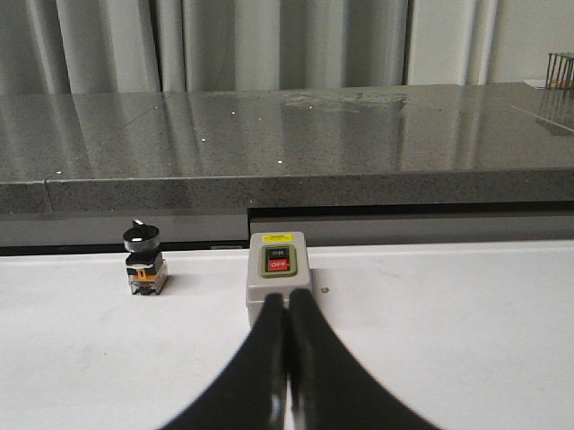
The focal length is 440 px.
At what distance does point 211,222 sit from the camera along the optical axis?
0.533 meters

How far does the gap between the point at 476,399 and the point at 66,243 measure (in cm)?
46.7

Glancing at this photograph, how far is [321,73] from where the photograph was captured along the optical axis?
1.082 metres

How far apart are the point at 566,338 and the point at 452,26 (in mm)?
820

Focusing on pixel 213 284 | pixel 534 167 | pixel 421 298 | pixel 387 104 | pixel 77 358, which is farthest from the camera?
pixel 387 104

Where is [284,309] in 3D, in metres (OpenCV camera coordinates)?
(0.000, 0.024, 0.100)

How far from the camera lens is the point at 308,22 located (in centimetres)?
104.7

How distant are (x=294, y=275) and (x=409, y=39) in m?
0.814

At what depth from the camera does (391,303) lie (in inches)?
16.98

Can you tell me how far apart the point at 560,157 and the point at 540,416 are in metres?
0.336

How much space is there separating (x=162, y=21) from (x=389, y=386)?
0.910 meters

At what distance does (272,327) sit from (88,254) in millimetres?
499

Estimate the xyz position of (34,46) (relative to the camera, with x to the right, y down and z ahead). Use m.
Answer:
(-0.575, -0.366, 1.027)

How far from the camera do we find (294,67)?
1078 millimetres

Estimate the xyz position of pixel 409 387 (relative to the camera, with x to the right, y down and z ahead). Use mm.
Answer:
(95, 138, 336)

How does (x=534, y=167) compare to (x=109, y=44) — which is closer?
(x=534, y=167)

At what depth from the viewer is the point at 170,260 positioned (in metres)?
0.515

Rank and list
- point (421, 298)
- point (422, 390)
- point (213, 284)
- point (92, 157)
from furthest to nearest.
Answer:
point (92, 157) → point (213, 284) → point (421, 298) → point (422, 390)

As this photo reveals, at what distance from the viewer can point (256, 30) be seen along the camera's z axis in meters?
1.029

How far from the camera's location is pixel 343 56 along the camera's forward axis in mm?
1026

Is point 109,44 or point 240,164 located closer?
point 240,164

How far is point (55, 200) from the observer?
0.502 metres

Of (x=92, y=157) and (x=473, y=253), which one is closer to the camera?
(x=473, y=253)
